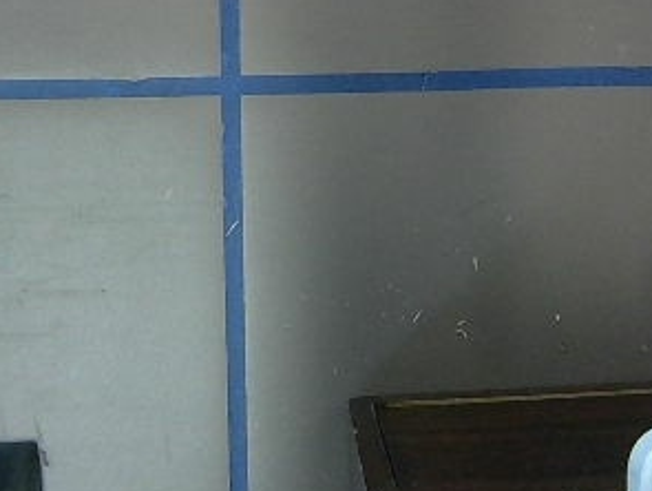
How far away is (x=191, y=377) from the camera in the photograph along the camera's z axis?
54.2cm

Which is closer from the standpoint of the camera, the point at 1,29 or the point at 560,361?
the point at 1,29

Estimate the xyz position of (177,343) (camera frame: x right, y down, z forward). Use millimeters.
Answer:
(-77, 51, 539)

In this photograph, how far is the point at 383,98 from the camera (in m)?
0.523

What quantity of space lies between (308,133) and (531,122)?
113mm

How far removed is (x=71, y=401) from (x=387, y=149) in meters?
0.211

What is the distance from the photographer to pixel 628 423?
498 millimetres

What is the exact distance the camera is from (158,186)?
1.722 ft

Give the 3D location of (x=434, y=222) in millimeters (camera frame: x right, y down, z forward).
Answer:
(55, -12, 534)

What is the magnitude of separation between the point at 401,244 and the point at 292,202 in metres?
0.060

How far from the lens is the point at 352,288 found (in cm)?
53.7

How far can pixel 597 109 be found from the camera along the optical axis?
1.732ft

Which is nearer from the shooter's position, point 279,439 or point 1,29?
point 1,29

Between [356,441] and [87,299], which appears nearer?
[356,441]

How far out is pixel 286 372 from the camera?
1.782ft

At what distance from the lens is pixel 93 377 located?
539 millimetres

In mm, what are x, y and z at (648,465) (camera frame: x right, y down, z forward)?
(115, 78, 378)

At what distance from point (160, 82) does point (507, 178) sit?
0.183 m

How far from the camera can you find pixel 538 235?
1.761ft

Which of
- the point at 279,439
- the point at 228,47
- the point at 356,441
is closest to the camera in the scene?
the point at 356,441

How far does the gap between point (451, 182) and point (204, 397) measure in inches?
6.70

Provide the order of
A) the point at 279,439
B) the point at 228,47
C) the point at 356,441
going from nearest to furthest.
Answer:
the point at 356,441, the point at 228,47, the point at 279,439
